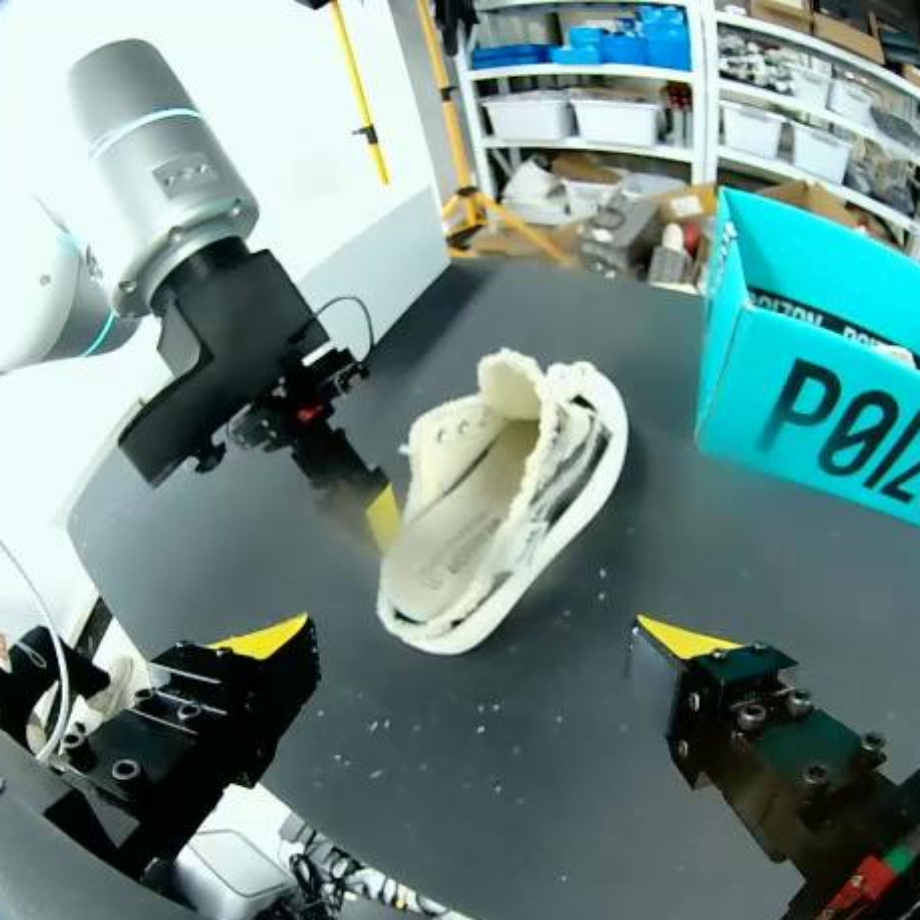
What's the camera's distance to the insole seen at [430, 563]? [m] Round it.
0.29 meters

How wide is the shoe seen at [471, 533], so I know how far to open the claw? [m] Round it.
0.13 meters

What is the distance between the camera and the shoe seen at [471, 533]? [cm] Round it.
30 centimeters

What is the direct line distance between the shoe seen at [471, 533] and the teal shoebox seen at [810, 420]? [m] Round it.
0.28 meters

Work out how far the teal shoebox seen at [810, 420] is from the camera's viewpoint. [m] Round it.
0.25 meters

